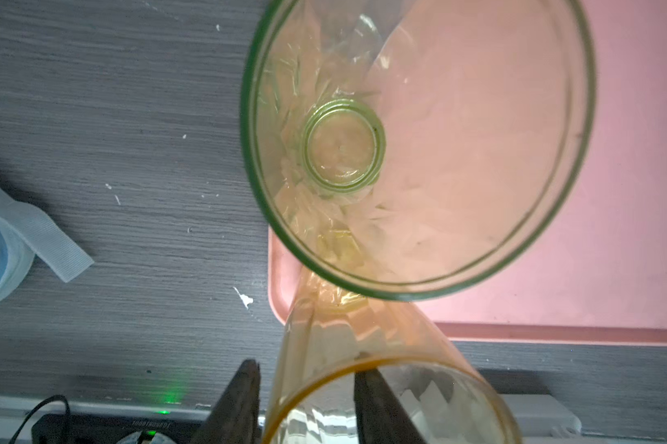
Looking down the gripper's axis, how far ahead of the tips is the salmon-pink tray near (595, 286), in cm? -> I'd say 11.5cm.
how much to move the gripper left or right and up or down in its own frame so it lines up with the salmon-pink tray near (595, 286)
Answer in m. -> It's 0.244m right and 0.061m down.
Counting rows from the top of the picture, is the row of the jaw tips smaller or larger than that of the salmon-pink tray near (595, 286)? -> The row number is larger for the jaw tips.
